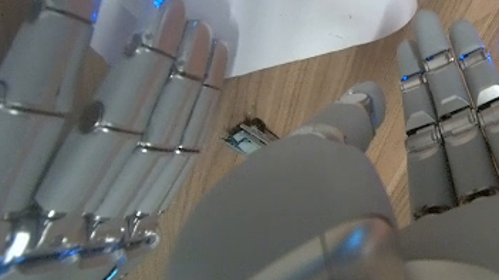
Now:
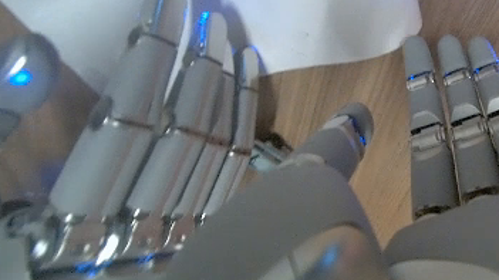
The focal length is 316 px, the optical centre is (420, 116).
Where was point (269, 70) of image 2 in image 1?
[253, 60]
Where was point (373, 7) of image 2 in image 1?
[342, 1]
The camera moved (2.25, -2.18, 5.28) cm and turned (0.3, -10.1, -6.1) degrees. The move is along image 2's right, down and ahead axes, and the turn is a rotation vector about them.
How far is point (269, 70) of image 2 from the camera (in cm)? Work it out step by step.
Match in image 1: (253, 60)
Lens distortion: small, but non-square pixels can throw off triangulation
Depth ≈ 21.9 cm
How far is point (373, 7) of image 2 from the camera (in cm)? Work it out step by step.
Match in image 1: (342, 1)
Lens distortion: small, but non-square pixels can throw off triangulation
Depth ≈ 20.2 cm
